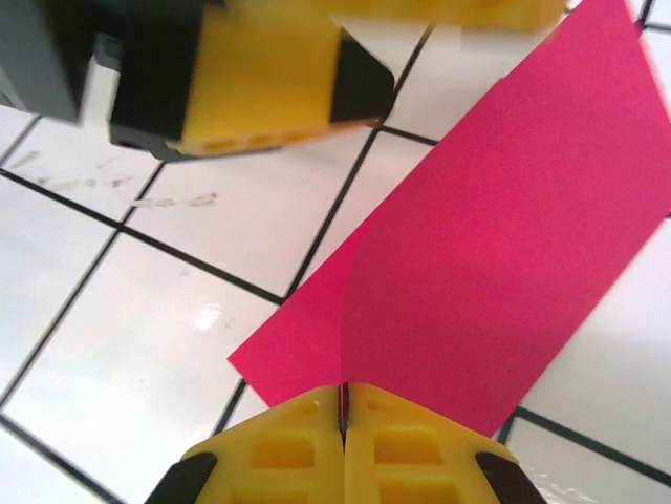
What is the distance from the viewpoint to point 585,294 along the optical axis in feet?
0.536

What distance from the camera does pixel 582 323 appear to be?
16.1 centimetres

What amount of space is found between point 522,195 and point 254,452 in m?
0.140

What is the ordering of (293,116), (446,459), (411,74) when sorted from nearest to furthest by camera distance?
(446,459) → (293,116) → (411,74)

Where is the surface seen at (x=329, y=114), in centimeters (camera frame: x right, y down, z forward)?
(-0.2, -4.0, 11.7)

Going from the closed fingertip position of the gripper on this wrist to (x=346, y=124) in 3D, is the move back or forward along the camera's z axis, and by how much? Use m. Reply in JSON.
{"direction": "forward", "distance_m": 0.028}

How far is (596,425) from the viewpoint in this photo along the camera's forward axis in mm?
148

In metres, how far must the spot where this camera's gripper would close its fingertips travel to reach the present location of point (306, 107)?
0.078

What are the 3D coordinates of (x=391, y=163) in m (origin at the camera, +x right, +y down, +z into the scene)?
(0.027, -0.045, 0.200)

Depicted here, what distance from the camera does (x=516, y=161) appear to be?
0.526 ft

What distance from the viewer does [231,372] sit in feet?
0.579

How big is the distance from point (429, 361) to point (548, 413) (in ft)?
0.157

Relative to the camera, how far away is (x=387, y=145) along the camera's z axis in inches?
8.05

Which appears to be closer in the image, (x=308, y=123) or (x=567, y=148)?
(x=308, y=123)

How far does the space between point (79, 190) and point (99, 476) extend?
0.145 metres

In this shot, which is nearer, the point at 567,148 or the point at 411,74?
the point at 567,148

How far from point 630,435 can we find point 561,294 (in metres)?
0.054

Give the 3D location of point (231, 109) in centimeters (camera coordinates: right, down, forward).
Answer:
(-2.6, -3.7, 10.3)

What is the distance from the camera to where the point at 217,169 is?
216 millimetres

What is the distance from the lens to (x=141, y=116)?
0.096 meters

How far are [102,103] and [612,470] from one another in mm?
307

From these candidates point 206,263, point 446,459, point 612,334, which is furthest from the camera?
point 206,263

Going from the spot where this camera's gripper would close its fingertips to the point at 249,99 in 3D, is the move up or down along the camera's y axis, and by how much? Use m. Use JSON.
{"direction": "up", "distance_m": 0.074}

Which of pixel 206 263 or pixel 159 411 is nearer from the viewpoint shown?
pixel 159 411

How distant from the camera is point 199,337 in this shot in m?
0.184

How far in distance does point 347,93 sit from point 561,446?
5.59 inches

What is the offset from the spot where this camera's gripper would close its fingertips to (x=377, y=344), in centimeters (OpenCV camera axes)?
(1.4, -0.2, 6.1)
